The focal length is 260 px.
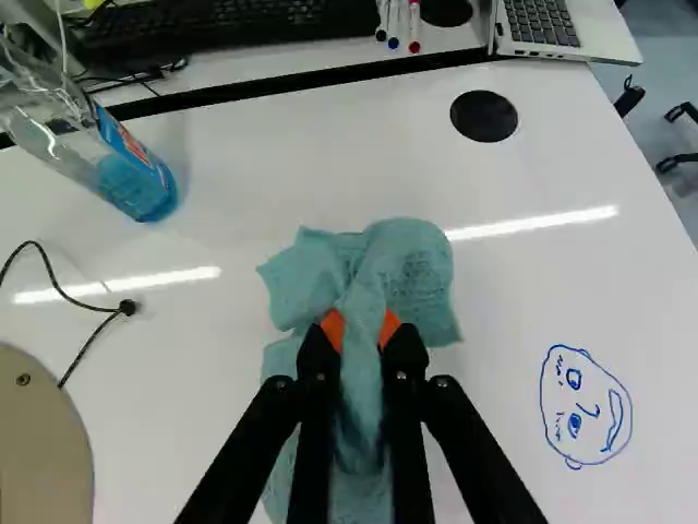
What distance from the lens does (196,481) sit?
236 millimetres

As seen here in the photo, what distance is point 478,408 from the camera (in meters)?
0.252

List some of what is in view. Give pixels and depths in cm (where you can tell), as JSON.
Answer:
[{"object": "thin black cable", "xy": [128, 308]}, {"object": "laptop", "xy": [556, 32], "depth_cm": 37.2}, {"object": "towel", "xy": [406, 269]}, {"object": "keyboard", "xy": [217, 25], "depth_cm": 36.1}]

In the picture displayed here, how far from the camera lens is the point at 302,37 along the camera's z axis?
382 mm

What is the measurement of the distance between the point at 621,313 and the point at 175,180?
545mm

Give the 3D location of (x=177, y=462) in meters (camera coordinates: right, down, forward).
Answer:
(-0.170, 0.178, 0.241)

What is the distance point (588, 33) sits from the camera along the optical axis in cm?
37.5

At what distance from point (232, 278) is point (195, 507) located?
0.242m

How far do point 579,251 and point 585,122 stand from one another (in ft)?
0.643

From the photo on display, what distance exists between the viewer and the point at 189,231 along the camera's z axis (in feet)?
1.019

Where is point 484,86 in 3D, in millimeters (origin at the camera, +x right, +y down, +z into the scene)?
(179, -265, 368)

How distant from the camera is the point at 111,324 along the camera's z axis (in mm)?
280

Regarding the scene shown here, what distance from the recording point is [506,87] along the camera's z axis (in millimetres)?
367

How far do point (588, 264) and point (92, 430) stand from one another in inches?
21.71

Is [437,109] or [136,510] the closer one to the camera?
[136,510]

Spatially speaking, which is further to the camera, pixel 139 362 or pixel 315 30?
pixel 315 30

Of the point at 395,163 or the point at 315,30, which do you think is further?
the point at 315,30

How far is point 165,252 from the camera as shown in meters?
0.304
